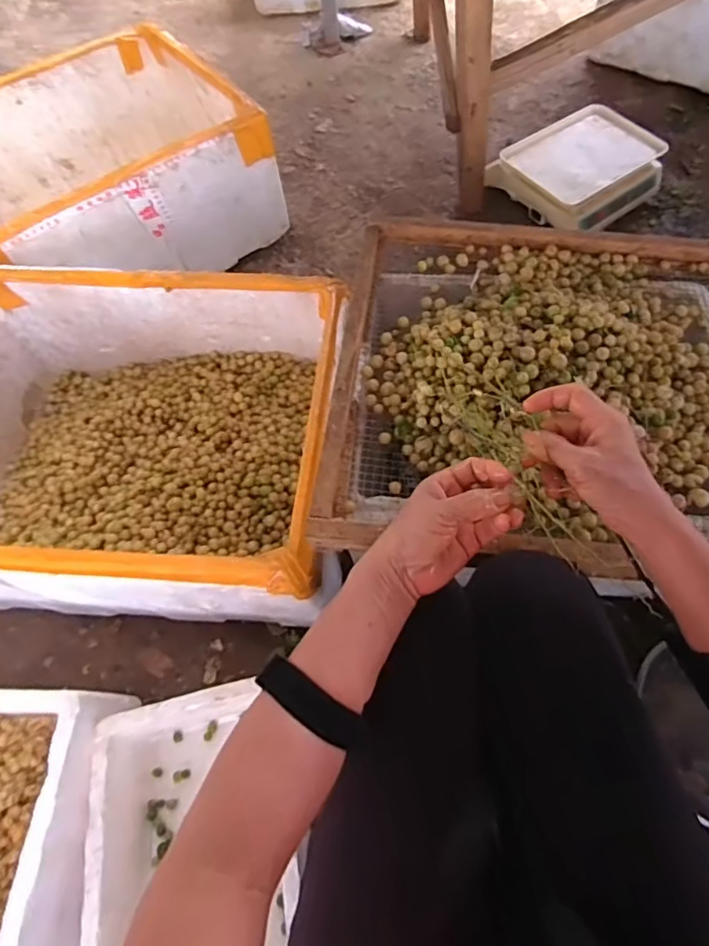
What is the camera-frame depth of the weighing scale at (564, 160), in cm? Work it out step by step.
Edges: (485, 182), (667, 145)
Actual size parallel to the image plane ≈ 42.3 cm
Size in pixels = √((667 - 485)² + (182 - 145)²) = 186 px
Focal length ≈ 550 px
Distance from the camera = focal length · actual size / size in pixels = 550 · 42.3 / 186 = 125.1 cm
